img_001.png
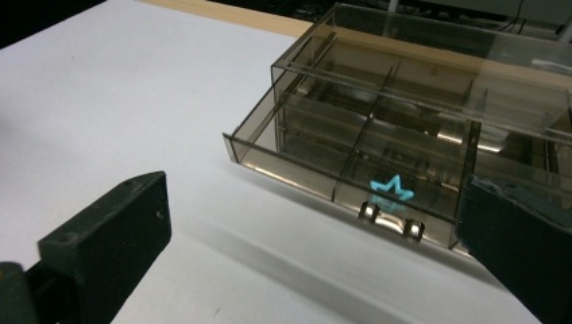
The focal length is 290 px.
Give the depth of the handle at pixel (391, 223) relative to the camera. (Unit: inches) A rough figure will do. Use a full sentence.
In camera coordinates, the handle at pixel (391, 223) has a depth of 6 inches.

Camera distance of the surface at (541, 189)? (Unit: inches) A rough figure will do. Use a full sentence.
Measured from the camera, the surface at (541, 189) is 8 inches away.

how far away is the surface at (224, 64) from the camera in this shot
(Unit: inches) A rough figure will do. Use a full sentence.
Measured from the camera, the surface at (224, 64) is 16 inches away.

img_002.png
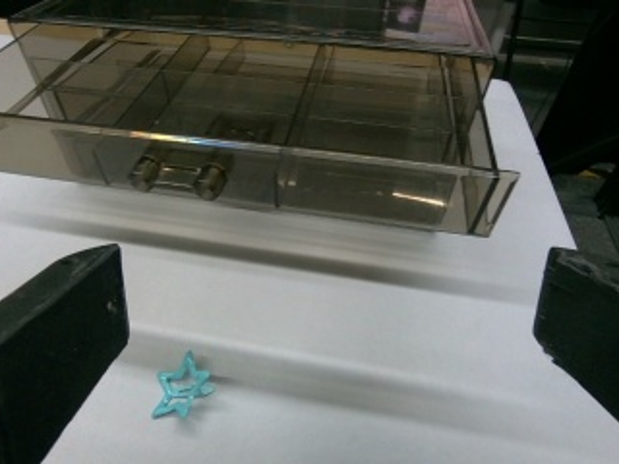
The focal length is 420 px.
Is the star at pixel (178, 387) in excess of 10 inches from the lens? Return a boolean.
False

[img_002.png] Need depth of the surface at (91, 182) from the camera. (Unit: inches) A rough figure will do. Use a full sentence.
The surface at (91, 182) lies at roughly 7 inches from the camera.

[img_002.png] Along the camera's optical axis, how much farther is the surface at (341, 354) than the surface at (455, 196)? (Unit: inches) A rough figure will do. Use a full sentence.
The surface at (341, 354) is more remote from the camera than the surface at (455, 196) by 2 inches.

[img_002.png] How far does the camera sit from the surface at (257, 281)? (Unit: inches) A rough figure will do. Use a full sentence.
Measured from the camera, the surface at (257, 281) is 9 inches away.

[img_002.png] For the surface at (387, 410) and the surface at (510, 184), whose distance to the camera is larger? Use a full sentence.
Of the surface at (387, 410) and the surface at (510, 184), the camera is farther from the surface at (387, 410).

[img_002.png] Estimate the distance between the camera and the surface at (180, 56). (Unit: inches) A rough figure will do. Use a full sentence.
The estimated depth of the surface at (180, 56) from the camera is 8 inches.

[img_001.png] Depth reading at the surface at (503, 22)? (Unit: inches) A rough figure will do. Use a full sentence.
The depth of the surface at (503, 22) is 64 inches.

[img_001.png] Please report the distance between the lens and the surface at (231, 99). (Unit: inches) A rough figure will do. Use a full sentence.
From the lens, the surface at (231, 99) is about 14 inches away.

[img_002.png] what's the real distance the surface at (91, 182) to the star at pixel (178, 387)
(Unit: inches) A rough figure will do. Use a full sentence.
The estimated distance from the star at pixel (178, 387) to the surface at (91, 182) is 4 inches.

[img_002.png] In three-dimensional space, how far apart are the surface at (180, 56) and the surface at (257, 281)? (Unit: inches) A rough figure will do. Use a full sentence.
The distance from the surface at (180, 56) to the surface at (257, 281) is 5 inches.

